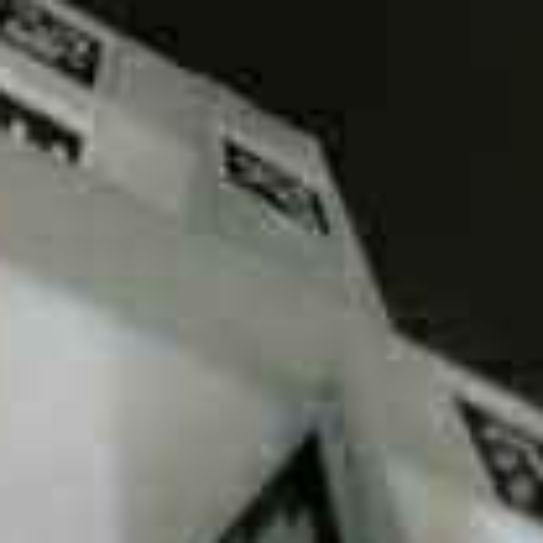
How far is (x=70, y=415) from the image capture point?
0.099m

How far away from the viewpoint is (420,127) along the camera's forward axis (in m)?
0.199

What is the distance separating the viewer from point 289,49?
192mm

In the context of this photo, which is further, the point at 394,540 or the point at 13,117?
the point at 13,117

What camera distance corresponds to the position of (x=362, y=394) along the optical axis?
114 mm

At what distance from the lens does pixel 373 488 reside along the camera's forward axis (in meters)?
0.083

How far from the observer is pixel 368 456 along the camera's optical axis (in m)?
0.087

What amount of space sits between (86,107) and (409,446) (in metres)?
0.084

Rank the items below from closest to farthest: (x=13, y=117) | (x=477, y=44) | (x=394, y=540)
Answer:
(x=394, y=540) < (x=13, y=117) < (x=477, y=44)

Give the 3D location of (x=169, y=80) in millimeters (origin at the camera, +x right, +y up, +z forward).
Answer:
(-23, 25, 188)

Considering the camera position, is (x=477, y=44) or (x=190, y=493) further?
(x=477, y=44)

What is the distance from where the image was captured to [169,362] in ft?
0.327

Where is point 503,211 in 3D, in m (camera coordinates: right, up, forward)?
(0.058, 0.008, 0.205)

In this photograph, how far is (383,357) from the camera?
0.125 m

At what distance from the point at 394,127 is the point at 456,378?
2.82 inches

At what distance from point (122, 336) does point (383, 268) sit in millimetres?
117

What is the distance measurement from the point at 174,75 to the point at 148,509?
9.9 centimetres

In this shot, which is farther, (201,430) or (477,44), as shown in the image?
(477,44)

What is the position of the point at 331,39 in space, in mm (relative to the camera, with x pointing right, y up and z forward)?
(14, 31, 192)

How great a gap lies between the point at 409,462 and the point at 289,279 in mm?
30

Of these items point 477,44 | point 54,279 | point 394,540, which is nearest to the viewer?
point 394,540

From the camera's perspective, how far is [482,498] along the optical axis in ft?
0.359

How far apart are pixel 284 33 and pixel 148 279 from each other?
91 mm
